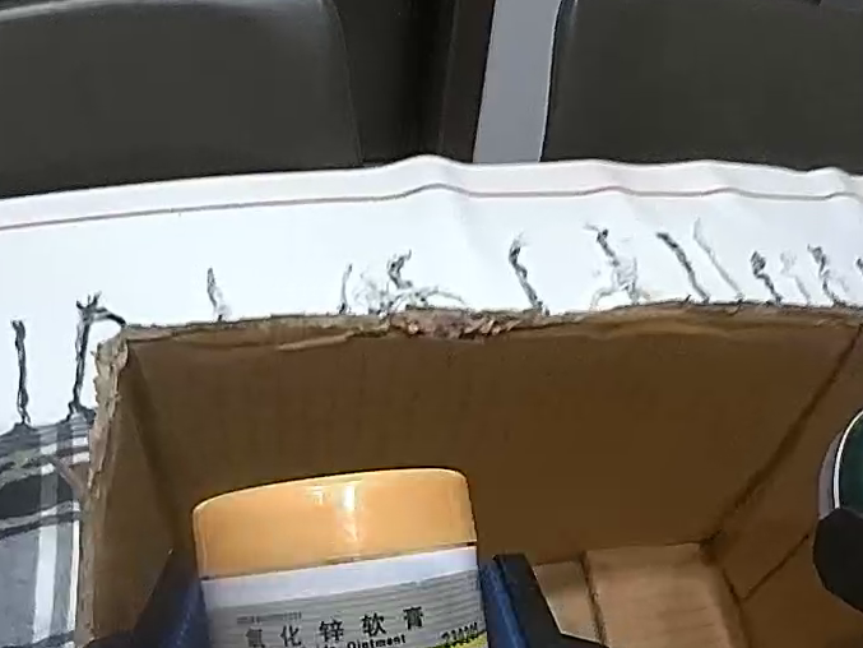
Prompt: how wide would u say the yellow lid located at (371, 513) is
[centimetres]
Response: My estimate is 1.1 centimetres.

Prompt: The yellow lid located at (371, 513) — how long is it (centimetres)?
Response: It's 3.7 centimetres long.

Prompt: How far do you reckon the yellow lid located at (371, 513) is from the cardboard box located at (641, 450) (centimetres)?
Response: About 18.2 centimetres.

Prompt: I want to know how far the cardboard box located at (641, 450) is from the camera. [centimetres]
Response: Somewhere near 24.9 centimetres.

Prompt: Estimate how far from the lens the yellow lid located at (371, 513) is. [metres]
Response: 0.095 metres.

